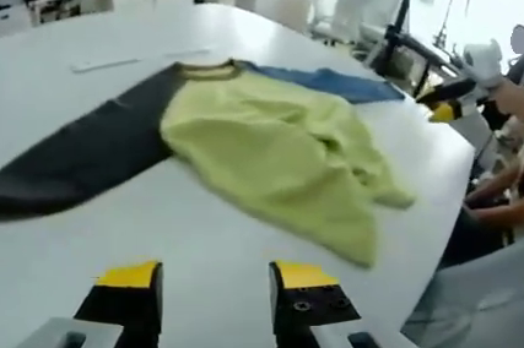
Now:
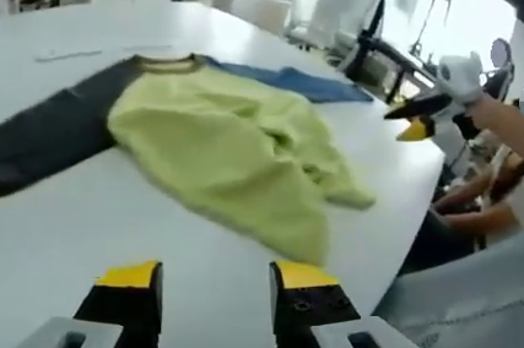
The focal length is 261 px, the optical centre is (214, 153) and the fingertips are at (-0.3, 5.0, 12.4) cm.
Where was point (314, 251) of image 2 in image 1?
[366, 251]
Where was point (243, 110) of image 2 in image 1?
[291, 117]
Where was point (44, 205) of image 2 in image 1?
[104, 219]
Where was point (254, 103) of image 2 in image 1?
[300, 109]
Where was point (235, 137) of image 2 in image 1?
[287, 144]
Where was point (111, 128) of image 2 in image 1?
[166, 139]
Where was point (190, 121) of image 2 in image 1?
[243, 130]
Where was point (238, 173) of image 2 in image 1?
[296, 180]
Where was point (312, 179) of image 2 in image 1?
[360, 181]
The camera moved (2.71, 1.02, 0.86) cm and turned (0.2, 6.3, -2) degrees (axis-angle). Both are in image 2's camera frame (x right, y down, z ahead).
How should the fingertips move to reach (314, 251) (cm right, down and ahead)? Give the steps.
Match in image 1: (366, 251)
Lens distortion: too large to triangulate
Depth by eye: about 20.3 cm
Right of the camera: about 8.7 cm
Down from the camera: about 8.5 cm
Offset = (right, down, depth) - fingertips = (8.7, 8.5, 20.3) - (-0.3, 5.0, 12.4) = (9.0, 3.5, 7.9) cm
If I closed now, would that point be between the fingertips? no
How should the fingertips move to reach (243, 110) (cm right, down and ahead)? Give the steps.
Match in image 1: (291, 117)
Lens distortion: too large to triangulate
Depth by eye: about 31.8 cm
Right of the camera = (x - centre x) * depth / focal length = (243 - 214) * 31.8 / 261 = 3.5 cm
Down from the camera = (y - centre y) * depth / focal length = (110 - 153) * 31.8 / 261 = -5.2 cm
Offset = (right, down, depth) - fingertips = (3.5, -5.2, 31.8) - (-0.3, 5.0, 12.4) = (3.8, -10.2, 19.4) cm
If I closed now, would that point be between the fingertips? no
